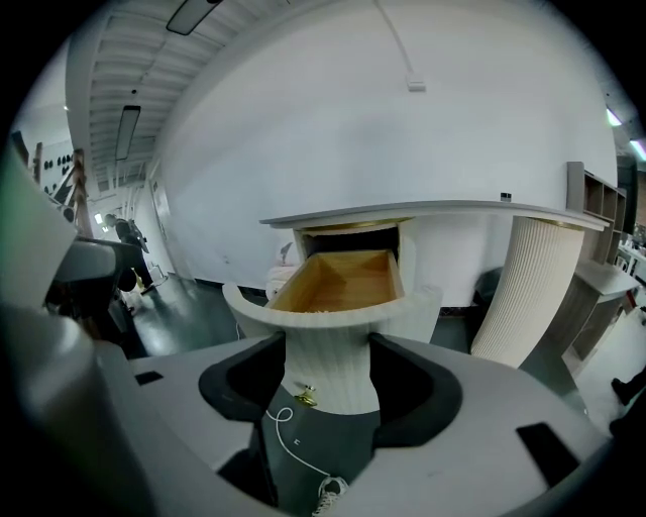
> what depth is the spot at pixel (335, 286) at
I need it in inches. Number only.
16.5
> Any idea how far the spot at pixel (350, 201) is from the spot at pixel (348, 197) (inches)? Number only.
1.0
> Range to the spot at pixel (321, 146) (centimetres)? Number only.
72.4
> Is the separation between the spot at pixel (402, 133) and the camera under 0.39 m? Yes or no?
No
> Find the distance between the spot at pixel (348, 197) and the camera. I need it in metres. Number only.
0.783
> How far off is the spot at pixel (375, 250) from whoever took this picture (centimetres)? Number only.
37.7
